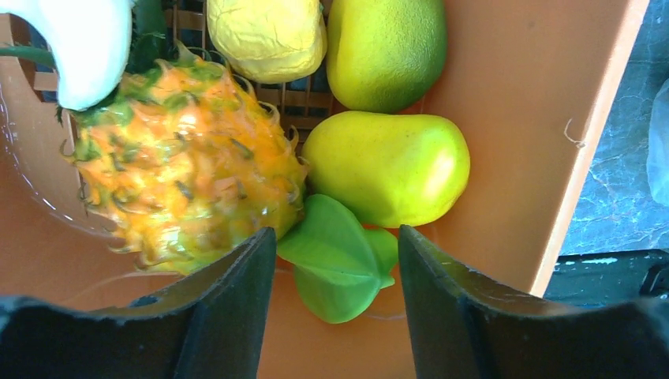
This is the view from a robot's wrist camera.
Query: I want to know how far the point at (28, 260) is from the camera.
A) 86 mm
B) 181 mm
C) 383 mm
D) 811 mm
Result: B
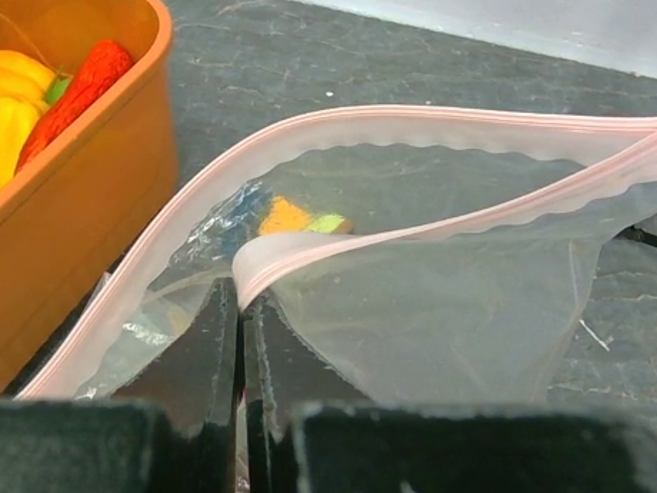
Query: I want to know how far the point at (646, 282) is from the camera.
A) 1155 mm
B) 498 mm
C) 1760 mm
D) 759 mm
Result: B
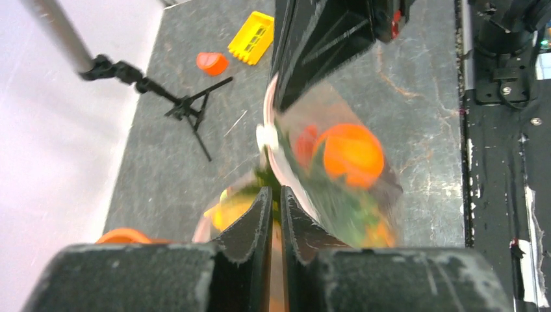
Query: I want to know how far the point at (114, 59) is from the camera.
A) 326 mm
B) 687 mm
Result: B
